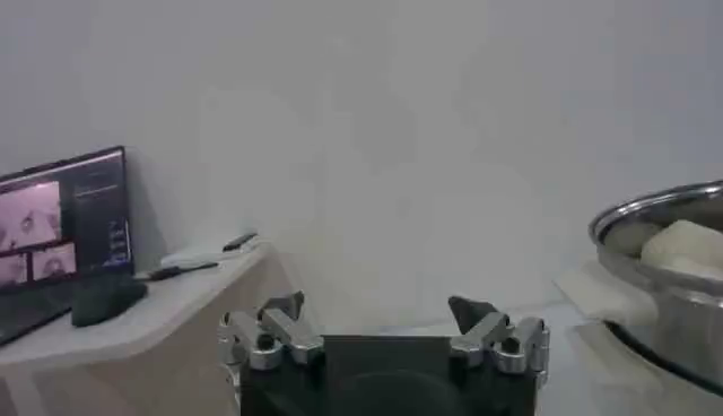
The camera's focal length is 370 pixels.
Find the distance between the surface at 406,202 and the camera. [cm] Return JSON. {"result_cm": 67.2}
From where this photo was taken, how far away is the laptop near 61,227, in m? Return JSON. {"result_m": 0.733}
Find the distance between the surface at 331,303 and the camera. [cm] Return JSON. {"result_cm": 71.9}
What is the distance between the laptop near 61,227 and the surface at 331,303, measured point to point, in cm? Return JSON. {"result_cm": 55.7}
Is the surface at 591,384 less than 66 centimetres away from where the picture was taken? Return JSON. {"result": true}
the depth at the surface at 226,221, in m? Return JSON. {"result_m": 0.730}
